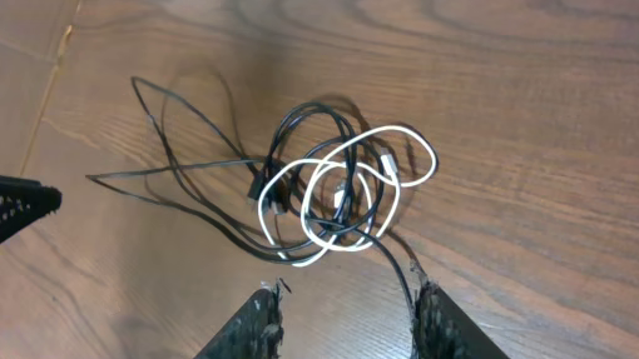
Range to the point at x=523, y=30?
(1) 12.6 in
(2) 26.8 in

1

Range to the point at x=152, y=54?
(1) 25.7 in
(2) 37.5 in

1

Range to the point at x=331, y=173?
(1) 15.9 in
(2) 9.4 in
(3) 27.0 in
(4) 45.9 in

1

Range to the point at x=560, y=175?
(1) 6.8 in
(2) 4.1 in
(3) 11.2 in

3

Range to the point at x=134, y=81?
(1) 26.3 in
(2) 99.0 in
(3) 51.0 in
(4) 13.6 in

1

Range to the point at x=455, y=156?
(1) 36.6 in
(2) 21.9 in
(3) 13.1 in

3

